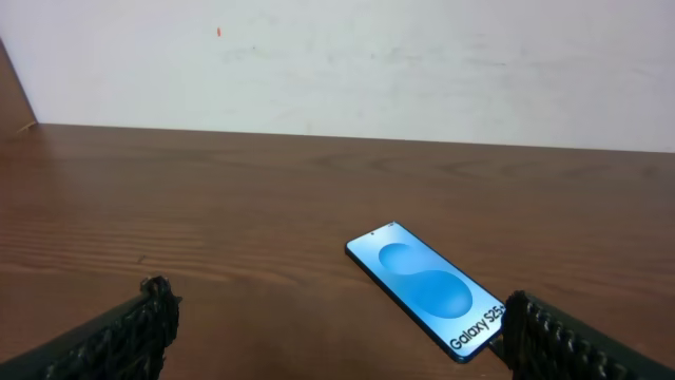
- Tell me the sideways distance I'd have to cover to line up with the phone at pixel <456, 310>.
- 0.099 meters right
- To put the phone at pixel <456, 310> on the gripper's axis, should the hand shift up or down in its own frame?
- down
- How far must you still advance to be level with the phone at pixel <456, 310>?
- approximately 0.145 meters
